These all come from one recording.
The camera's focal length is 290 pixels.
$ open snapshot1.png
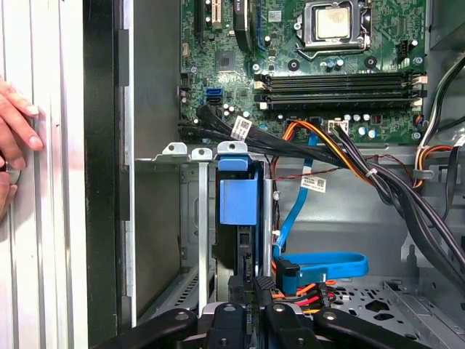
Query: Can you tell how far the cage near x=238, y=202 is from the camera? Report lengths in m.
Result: ~0.167 m.
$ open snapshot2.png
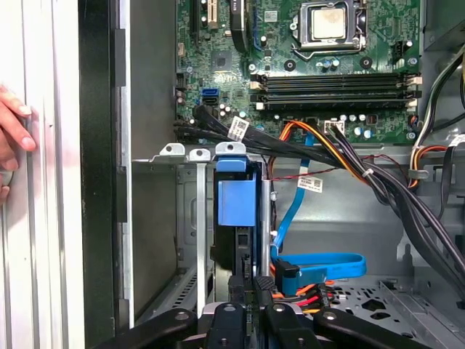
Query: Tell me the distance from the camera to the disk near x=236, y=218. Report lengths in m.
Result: ~0.167 m.
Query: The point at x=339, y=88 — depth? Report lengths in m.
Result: ~0.281 m.
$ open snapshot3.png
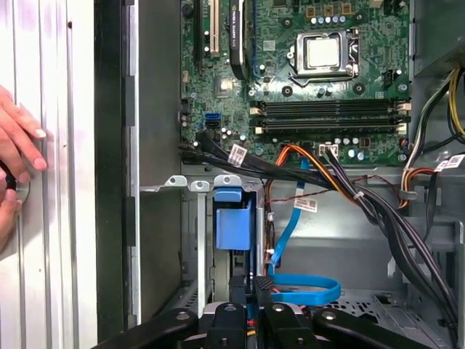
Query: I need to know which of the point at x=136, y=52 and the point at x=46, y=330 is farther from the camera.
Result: The point at x=46, y=330.
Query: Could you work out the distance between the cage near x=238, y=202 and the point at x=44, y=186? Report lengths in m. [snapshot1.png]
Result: ~0.313 m.
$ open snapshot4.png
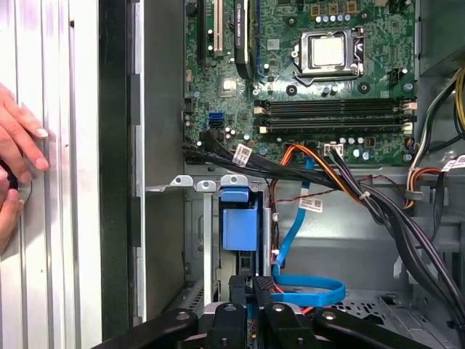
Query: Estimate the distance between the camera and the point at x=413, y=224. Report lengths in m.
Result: ~0.231 m.
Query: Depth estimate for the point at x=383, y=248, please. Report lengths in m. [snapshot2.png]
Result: ~0.309 m.
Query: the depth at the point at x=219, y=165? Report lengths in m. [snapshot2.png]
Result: ~0.163 m.
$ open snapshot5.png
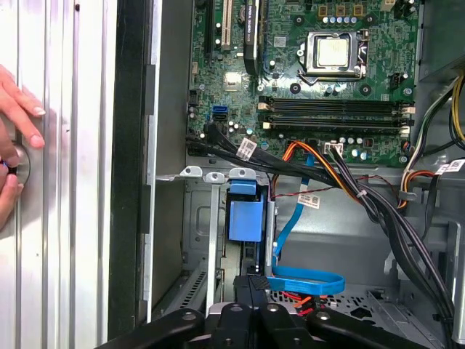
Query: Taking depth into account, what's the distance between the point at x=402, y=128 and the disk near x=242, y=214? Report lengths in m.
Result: ~0.209 m.
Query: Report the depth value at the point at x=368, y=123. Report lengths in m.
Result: ~0.302 m.
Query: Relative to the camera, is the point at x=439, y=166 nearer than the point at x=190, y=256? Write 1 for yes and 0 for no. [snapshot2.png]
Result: 1
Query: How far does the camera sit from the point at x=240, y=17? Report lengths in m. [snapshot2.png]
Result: ~0.234 m.
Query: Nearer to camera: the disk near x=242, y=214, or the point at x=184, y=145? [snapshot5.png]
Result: The disk near x=242, y=214.
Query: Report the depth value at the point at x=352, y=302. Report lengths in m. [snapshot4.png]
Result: ~0.312 m.
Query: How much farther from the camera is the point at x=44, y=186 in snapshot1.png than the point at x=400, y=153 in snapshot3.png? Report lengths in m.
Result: 0.064 m.
